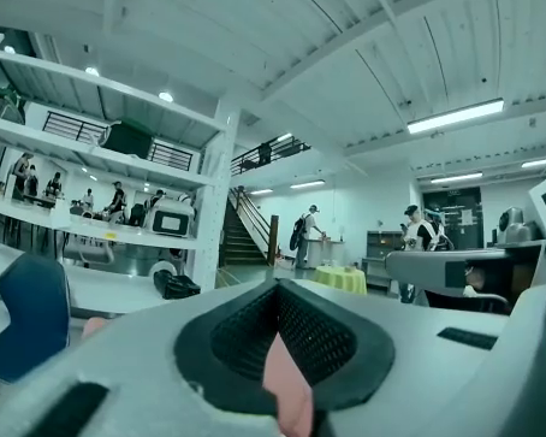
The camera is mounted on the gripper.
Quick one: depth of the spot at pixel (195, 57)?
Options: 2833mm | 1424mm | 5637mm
1424mm
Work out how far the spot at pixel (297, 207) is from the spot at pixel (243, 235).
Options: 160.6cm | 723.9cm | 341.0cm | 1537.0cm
160.6cm
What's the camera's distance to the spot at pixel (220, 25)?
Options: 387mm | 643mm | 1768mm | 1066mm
1066mm
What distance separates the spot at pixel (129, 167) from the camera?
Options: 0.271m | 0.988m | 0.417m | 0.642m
0.988m
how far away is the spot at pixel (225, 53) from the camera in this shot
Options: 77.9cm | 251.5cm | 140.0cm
140.0cm
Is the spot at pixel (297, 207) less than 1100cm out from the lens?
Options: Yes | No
Yes
